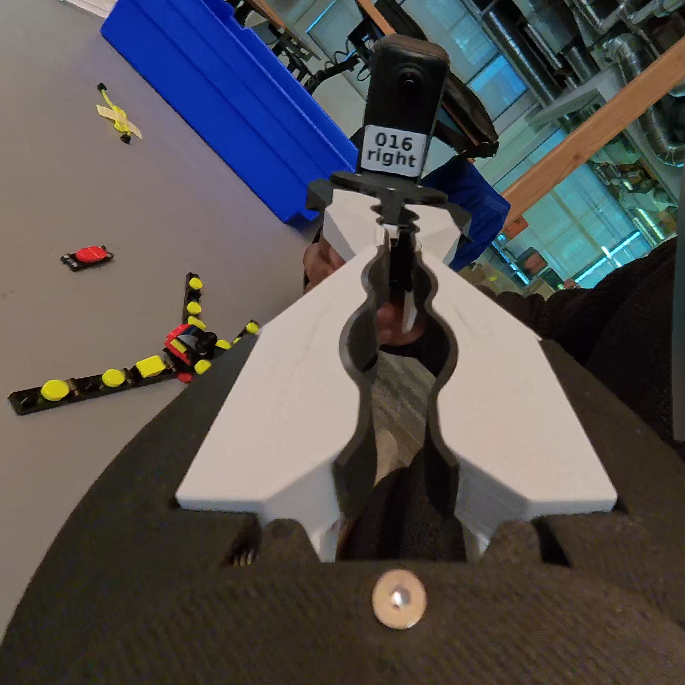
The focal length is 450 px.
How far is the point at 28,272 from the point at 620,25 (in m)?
4.901

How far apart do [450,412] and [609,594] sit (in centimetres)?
3.4

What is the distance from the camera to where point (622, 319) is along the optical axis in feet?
0.909

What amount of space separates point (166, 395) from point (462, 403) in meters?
0.189

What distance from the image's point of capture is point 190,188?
0.398m

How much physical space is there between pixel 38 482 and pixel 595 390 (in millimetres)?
179

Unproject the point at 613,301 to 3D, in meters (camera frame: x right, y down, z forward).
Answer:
(0.221, -0.033, 0.331)

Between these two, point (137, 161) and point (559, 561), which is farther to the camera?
point (137, 161)

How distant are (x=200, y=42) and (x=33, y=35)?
142 millimetres

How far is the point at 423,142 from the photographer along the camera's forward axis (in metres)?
0.269

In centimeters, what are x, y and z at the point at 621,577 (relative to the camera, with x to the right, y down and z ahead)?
(3.5, 2.9, 5.5)

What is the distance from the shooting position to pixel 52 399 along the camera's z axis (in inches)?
7.43

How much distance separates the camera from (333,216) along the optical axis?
0.195 metres

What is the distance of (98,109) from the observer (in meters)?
0.365

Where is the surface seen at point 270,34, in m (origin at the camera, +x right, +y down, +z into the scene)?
(-0.640, -2.927, 4.085)

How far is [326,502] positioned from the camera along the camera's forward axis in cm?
7.2

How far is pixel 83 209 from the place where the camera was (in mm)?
279

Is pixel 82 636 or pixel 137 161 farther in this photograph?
pixel 137 161

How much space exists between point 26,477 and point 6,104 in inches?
9.51

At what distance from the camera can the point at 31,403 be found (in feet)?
0.605
